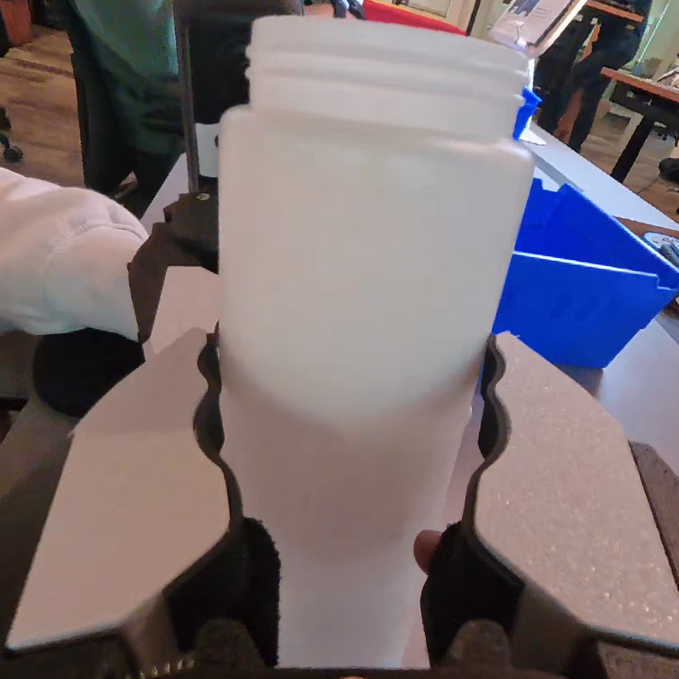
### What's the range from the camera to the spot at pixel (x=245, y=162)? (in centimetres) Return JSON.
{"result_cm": 9.6}

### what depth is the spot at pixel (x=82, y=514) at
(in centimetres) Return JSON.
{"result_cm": 7.4}

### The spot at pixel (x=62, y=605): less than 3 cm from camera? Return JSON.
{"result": false}

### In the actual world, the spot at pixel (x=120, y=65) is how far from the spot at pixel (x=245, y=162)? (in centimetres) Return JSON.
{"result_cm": 97.0}

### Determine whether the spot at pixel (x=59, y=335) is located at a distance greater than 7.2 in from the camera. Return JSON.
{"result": true}

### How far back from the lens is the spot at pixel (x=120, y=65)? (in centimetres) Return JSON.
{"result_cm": 89.1}

